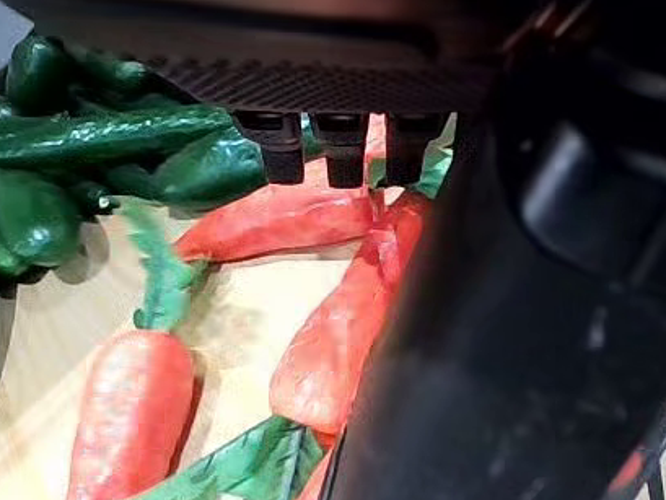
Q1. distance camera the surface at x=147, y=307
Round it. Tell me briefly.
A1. In this image, the depth of the surface at x=147, y=307 is roughly 28 cm.

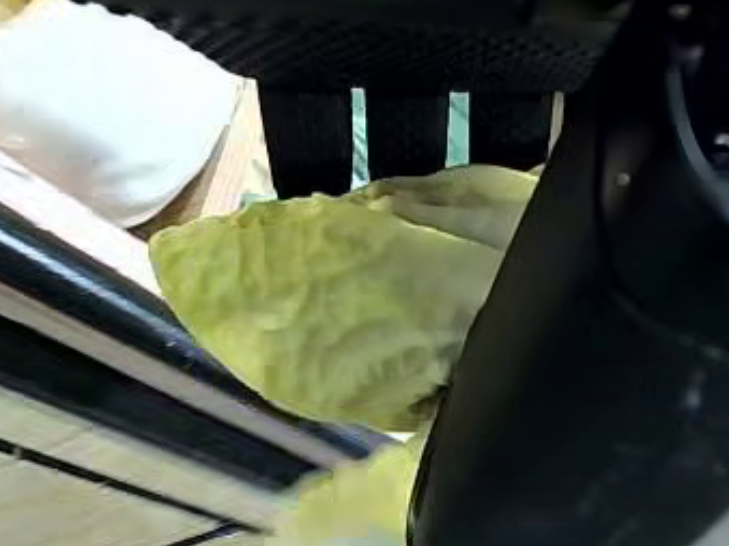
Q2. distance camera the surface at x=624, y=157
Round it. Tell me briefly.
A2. In this image, the depth of the surface at x=624, y=157 is roughly 5 cm.

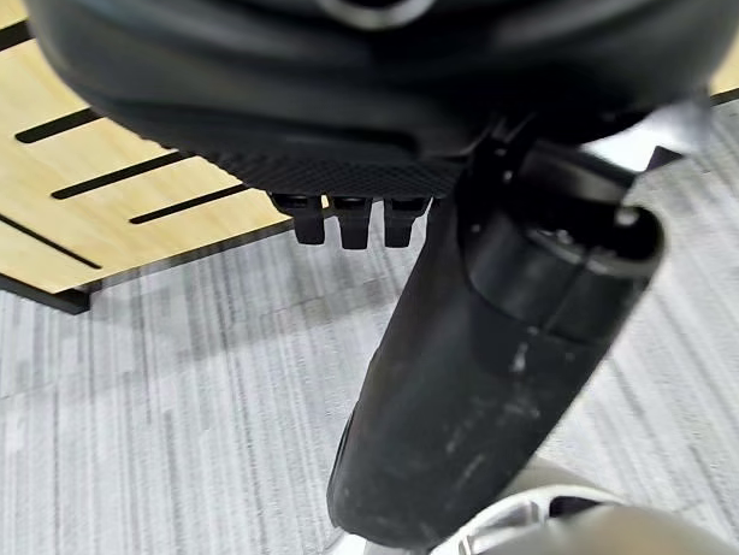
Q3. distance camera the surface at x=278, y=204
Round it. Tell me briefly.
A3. In this image, the depth of the surface at x=278, y=204 is roughly 12 cm.

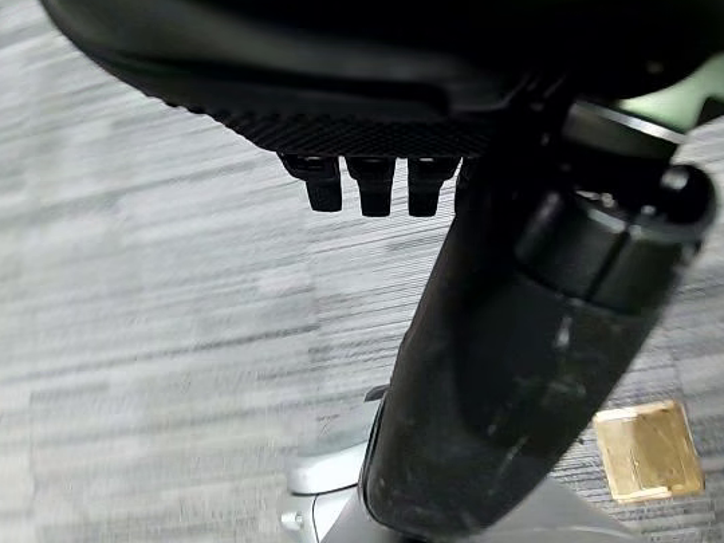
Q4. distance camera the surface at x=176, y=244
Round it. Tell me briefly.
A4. In this image, the depth of the surface at x=176, y=244 is roughly 72 cm.

